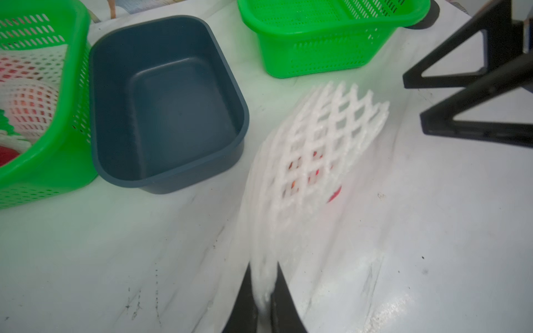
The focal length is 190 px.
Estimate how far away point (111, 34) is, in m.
0.261
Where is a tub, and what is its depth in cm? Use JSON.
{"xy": [185, 115], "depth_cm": 28.0}
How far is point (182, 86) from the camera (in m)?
0.303
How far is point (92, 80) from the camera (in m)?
0.225
